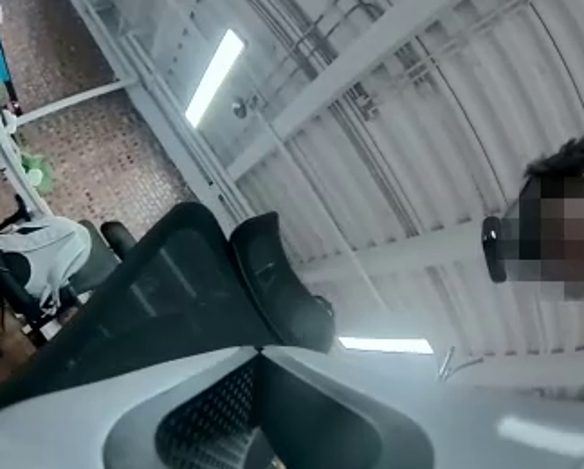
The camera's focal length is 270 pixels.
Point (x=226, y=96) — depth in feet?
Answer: The depth is 8.8 ft.
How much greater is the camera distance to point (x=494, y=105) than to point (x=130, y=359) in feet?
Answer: 3.8 ft behind.
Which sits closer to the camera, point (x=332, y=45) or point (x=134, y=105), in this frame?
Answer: Point (x=332, y=45), by the look of it.
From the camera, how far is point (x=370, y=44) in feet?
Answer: Maybe 4.6 ft.
